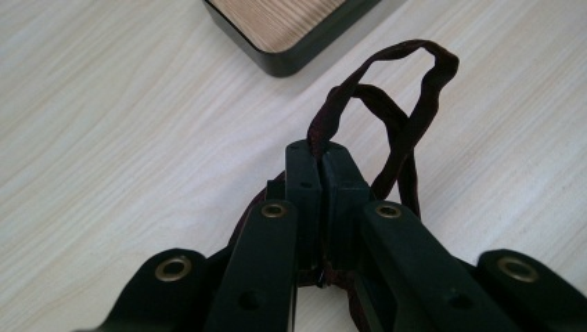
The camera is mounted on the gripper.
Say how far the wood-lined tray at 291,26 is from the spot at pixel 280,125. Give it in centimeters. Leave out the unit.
7.3
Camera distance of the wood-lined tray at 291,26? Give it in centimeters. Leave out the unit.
21.8
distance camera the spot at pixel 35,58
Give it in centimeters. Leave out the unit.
25.4
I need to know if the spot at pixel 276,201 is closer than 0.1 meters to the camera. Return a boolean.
true
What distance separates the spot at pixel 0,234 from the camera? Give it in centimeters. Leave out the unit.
21.8
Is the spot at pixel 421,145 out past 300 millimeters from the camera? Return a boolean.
false
